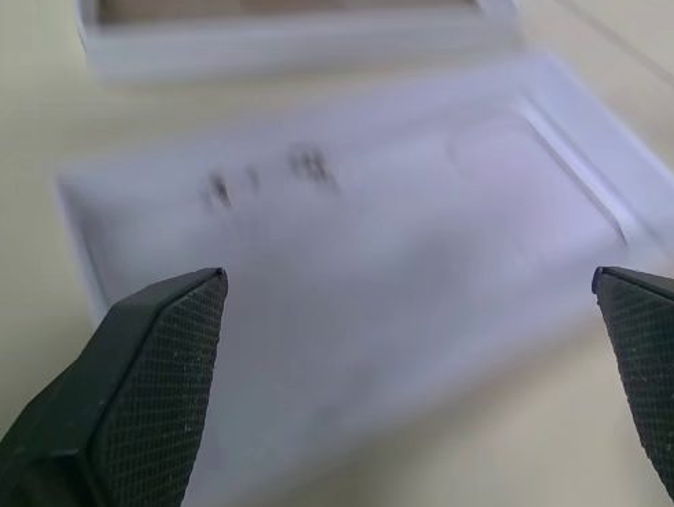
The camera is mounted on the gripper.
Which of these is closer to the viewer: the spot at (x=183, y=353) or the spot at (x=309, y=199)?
The spot at (x=183, y=353)
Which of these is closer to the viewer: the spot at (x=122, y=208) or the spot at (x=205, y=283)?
The spot at (x=205, y=283)
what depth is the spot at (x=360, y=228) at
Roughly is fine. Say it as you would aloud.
One hundred ninety-six millimetres
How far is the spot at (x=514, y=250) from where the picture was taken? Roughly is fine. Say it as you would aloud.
Two hundred two millimetres
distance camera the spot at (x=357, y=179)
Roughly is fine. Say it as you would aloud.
Two hundred nine millimetres
